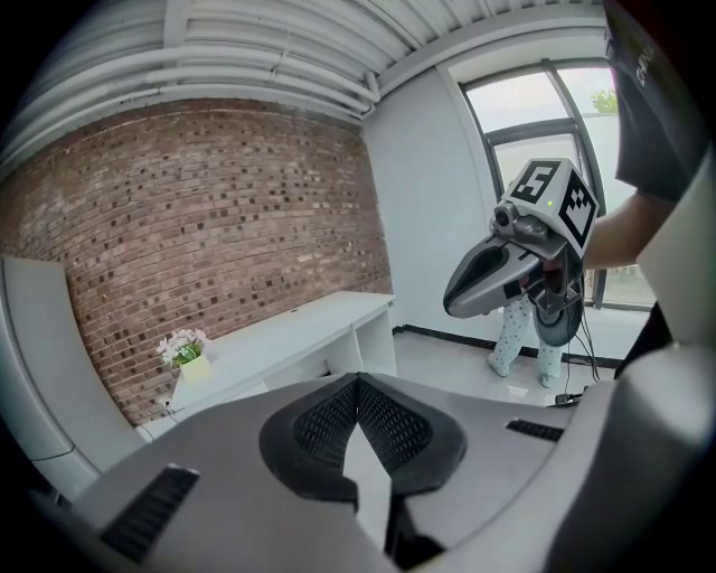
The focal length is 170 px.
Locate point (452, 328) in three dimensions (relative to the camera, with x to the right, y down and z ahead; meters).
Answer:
(1.026, 0.435, 1.675)

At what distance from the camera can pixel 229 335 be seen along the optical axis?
92.4cm

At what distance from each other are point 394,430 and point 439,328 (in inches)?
78.41

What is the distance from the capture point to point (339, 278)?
1.567 metres

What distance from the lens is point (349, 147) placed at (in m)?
1.558

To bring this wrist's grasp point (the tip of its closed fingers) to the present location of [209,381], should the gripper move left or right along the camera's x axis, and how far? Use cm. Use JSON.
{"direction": "left", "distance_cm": 57.3}

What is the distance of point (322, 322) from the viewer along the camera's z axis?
0.915 meters

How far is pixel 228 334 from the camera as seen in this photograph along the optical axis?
94.0 centimetres

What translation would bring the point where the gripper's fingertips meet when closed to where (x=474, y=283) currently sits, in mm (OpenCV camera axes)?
(113, -58, 46)

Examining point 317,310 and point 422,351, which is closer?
point 317,310

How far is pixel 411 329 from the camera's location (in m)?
2.066

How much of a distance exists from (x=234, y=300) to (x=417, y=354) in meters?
1.665

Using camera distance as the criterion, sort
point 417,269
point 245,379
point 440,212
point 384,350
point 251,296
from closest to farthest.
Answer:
1. point 245,379
2. point 251,296
3. point 384,350
4. point 440,212
5. point 417,269

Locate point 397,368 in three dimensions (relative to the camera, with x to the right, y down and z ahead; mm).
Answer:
(369, 743, 1460)

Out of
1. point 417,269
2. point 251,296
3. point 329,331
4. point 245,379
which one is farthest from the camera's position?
point 417,269

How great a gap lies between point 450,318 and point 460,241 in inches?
31.65

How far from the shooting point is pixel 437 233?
5.028ft

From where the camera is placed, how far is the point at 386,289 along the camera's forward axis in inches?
80.03

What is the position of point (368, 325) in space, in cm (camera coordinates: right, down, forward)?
(8.0, 26.8, 121.8)

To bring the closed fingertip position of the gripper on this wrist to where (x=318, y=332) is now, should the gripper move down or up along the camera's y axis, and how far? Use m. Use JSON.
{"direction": "down", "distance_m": 0.164}

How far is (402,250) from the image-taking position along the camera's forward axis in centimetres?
187.0

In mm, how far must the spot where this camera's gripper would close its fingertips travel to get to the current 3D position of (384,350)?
1217

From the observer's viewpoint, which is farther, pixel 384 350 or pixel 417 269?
pixel 417 269

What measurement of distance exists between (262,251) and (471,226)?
172.0 centimetres

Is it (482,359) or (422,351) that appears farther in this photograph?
(422,351)

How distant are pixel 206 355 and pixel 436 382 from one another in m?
1.572

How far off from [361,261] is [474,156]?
57.07 inches
